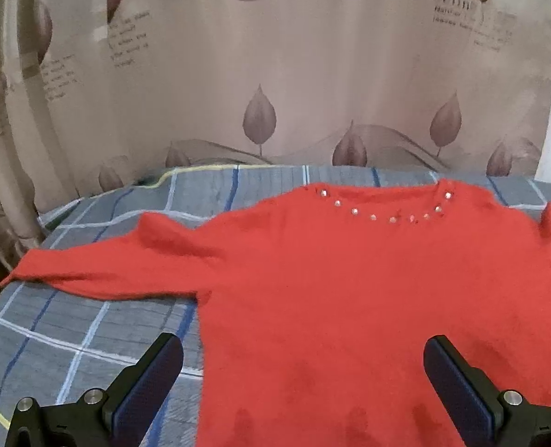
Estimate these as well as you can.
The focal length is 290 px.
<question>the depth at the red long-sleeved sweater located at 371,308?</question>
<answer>approximately 21 centimeters</answer>
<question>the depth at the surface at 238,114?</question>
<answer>approximately 42 centimeters</answer>
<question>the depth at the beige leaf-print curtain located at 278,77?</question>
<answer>approximately 38 centimeters</answer>
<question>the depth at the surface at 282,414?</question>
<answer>approximately 15 centimeters</answer>
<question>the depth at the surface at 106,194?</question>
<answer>approximately 49 centimeters</answer>
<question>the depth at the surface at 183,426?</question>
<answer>approximately 15 centimeters</answer>
